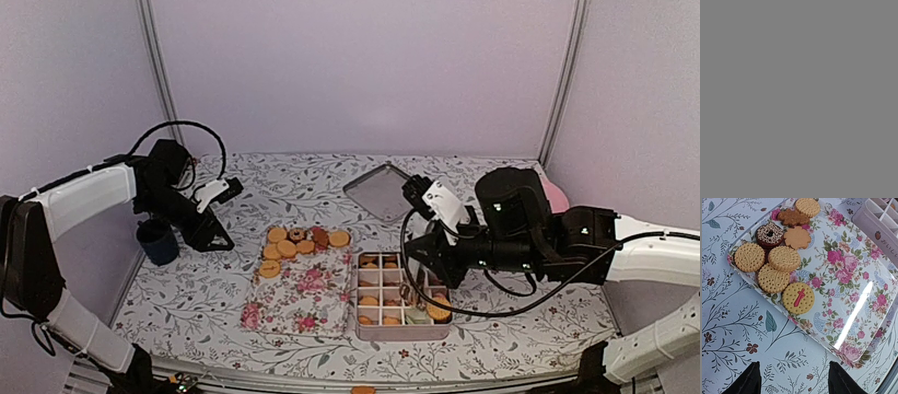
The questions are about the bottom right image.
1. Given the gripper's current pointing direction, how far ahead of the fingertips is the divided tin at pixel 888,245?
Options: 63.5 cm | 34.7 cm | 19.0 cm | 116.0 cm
19.0 cm
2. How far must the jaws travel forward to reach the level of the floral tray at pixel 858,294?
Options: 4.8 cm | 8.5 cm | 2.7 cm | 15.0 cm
15.0 cm
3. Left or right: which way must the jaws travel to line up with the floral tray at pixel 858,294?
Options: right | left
right
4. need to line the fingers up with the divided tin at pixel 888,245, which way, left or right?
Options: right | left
right
